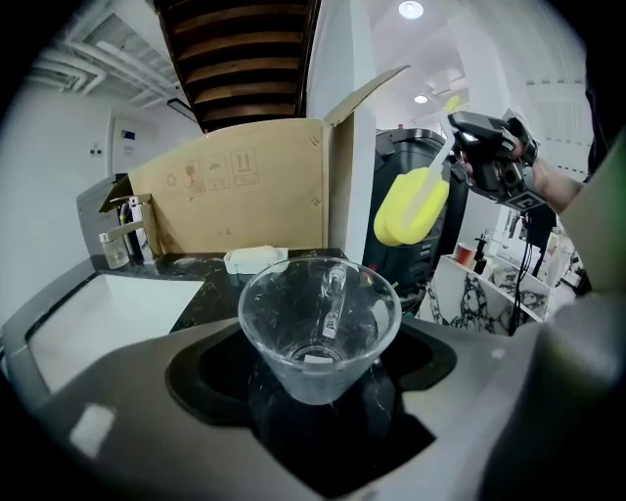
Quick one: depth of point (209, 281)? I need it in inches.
Roughly 9.1in from the viewpoint.
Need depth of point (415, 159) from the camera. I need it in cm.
Point (415, 159) sits about 55.1cm away.
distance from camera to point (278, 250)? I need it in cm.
Roughly 31.2cm from the viewpoint.
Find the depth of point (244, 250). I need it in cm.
Depth: 29.4cm.
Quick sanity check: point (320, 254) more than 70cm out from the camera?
no
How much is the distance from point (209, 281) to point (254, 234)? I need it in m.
Around 0.144m.
